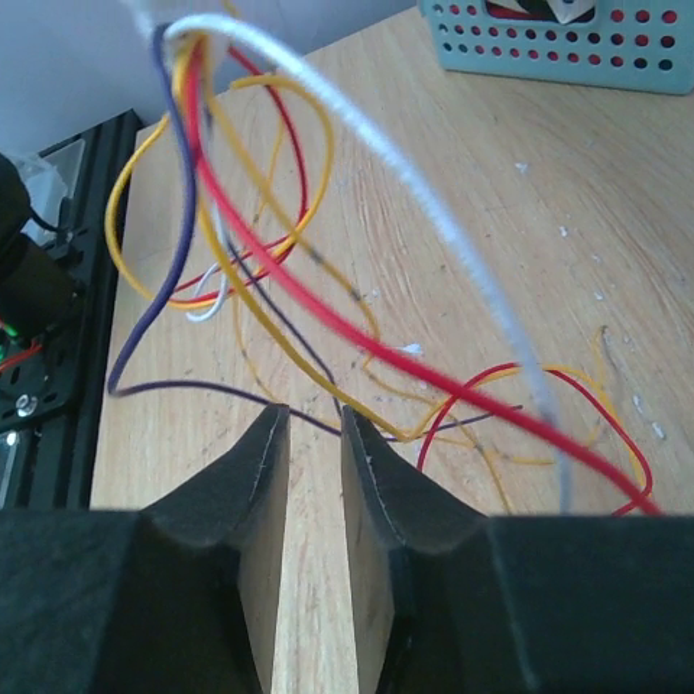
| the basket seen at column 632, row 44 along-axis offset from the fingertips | 29cm. |
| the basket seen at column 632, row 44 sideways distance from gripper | Right 19cm. |
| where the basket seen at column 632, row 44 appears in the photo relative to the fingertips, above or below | Above. |
